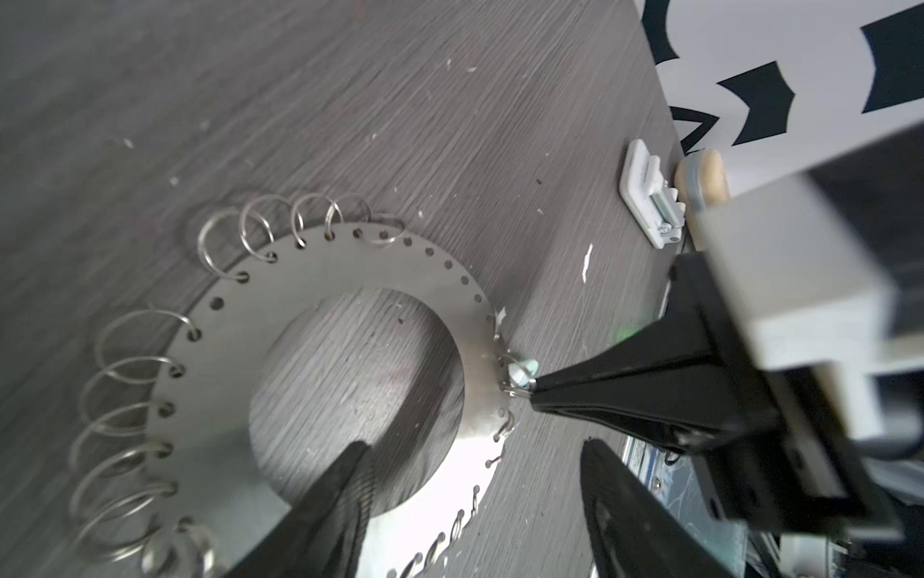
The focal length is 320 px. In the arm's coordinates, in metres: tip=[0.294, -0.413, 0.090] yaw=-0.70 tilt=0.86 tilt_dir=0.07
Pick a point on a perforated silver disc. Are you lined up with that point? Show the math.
Perforated silver disc: at (226, 496)
Where the gripper would land, going straight down: (368, 404)
Error right in the picture ~ -0.052 m
Error up in the picture ~ -0.020 m
Picture right, in the arm's axes = (cos(yaw), sin(yaw)) = (cos(-0.70), sin(-0.70)) = (0.765, -0.644)
Picture up, in the arm's axes = (-sin(yaw), cos(yaw)) = (0.644, 0.765)
Move = error right * picture right + error up * picture up = -0.052 * (0.765, -0.644) + (-0.020) * (0.644, 0.765) = (-0.053, 0.018) m
New position = tip + move = (0.294, -0.413) + (-0.053, 0.018) = (0.241, -0.395) m
Length of the move = sqrt((-0.053)**2 + 0.018**2) = 0.056 m
Lined up (within 0.02 m)? 0.056 >= 0.02, so no
